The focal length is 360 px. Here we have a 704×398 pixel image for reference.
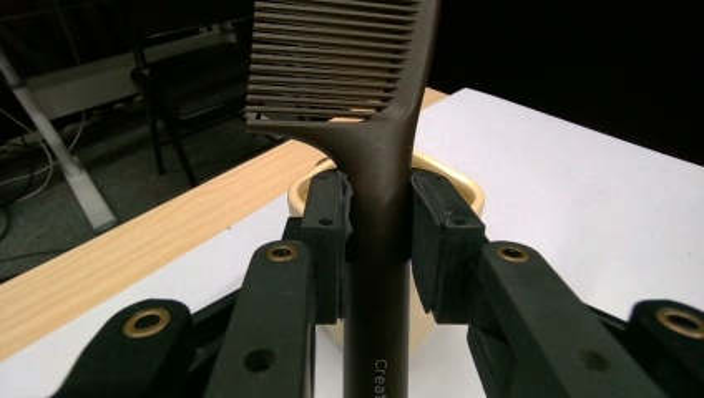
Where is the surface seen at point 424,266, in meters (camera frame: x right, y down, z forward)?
(0.018, 0.017, 0.092)

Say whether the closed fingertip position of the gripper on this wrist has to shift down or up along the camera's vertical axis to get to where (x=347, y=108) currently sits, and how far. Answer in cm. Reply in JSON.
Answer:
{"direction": "up", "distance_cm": 2.8}

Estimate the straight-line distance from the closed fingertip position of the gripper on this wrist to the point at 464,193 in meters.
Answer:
0.094

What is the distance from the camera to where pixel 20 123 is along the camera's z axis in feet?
4.342

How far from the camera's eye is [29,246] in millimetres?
1137

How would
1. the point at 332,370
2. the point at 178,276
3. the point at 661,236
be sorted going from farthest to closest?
the point at 661,236 > the point at 178,276 > the point at 332,370

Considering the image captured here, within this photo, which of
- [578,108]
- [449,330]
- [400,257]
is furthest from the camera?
[578,108]

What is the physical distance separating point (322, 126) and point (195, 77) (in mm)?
1115

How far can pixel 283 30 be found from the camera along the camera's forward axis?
9.9 centimetres

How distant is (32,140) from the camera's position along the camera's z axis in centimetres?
144.3

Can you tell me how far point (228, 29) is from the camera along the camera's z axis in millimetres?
1470

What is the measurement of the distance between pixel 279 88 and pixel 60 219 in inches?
58.70

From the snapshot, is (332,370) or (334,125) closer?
(334,125)

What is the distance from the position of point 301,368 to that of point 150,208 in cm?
141.2

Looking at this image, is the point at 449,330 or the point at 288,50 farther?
the point at 449,330

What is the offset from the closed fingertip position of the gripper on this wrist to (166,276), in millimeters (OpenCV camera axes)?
(-154, 58, 167)

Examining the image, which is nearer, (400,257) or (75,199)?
(400,257)

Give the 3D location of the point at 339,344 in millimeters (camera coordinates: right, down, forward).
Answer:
(-8, 95, 237)

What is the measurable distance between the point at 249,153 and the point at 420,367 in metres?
1.388

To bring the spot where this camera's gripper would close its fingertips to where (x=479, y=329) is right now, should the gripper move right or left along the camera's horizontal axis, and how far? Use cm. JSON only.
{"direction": "right", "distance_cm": 1.7}

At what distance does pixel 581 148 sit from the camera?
1.335 feet

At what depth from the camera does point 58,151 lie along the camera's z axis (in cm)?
126.9

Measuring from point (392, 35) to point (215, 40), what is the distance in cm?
151.6

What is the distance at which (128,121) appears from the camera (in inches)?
66.67

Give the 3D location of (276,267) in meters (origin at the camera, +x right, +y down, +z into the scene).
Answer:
(-0.014, 0.013, 0.069)

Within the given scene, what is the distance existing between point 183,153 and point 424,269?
1069mm

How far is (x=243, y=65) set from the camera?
1.120 metres
